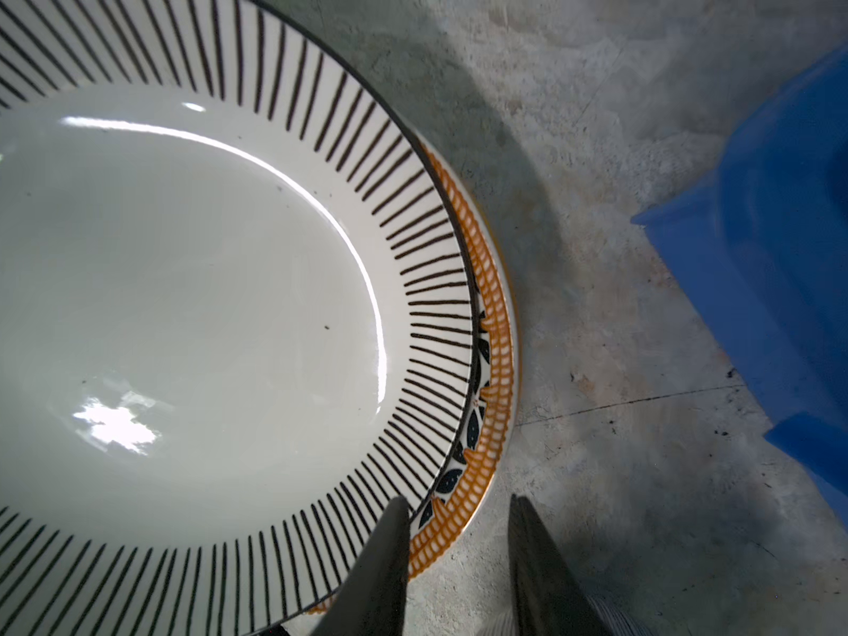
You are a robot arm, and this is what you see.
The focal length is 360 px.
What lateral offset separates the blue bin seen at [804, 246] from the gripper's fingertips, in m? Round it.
0.06 right
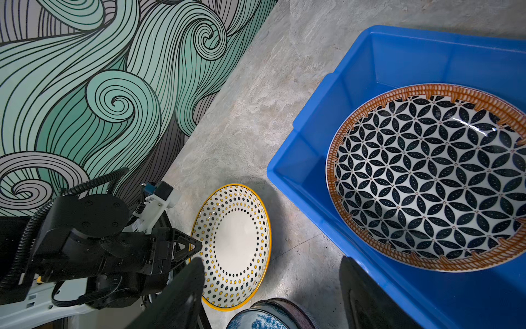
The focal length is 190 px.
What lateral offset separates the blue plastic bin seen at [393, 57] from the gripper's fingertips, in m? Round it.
0.17 right
